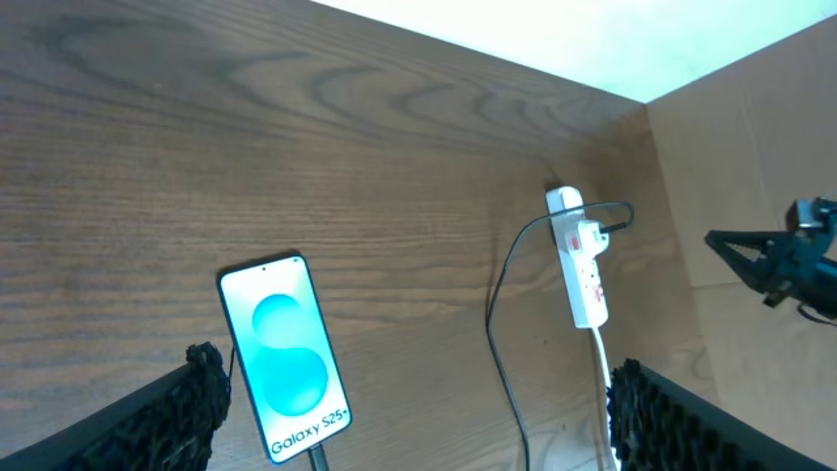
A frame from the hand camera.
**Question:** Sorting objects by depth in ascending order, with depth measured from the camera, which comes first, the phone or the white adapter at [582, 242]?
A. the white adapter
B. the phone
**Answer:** B. the phone

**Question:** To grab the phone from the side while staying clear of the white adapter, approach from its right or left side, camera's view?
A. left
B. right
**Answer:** A. left

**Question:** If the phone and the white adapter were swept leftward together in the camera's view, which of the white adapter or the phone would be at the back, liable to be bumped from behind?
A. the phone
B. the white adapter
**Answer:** B. the white adapter

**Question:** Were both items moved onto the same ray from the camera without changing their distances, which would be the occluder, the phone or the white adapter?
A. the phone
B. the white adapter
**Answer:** A. the phone

